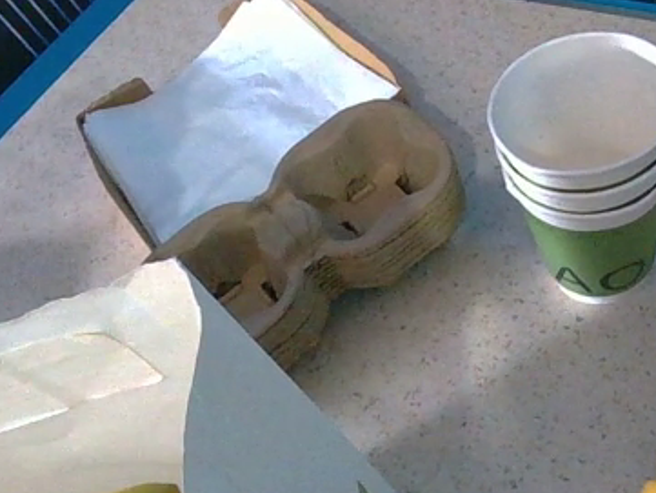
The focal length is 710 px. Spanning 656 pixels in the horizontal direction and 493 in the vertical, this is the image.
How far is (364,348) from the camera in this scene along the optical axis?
45.7 centimetres

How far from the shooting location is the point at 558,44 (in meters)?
0.341

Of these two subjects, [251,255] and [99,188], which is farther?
[99,188]

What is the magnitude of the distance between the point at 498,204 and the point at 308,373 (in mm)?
171

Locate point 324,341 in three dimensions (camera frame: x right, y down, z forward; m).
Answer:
(-0.002, 0.062, 0.472)

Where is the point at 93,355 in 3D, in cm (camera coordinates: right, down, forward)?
(-6.8, 3.2, 21.5)

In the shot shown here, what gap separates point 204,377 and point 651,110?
247mm

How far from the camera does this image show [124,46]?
0.764 metres

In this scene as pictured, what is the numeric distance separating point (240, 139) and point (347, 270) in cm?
18.6

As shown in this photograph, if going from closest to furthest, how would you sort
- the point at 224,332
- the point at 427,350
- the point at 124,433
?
the point at 224,332 → the point at 124,433 → the point at 427,350

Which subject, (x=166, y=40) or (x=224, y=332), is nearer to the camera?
(x=224, y=332)

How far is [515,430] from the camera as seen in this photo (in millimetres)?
391

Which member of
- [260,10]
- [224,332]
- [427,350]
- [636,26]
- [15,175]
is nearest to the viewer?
[224,332]

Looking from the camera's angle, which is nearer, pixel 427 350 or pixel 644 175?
pixel 644 175

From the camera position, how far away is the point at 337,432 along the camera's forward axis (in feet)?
0.875

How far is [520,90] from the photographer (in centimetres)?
34.2

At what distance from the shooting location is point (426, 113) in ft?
1.811

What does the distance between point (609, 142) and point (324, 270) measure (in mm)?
176

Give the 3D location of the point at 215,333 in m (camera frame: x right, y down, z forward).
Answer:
(-0.028, 0.022, 0.183)

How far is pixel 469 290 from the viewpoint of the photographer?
45.2 cm

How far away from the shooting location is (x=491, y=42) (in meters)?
0.570

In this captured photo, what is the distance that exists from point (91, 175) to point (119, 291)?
49.9cm

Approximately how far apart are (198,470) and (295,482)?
2.38 inches
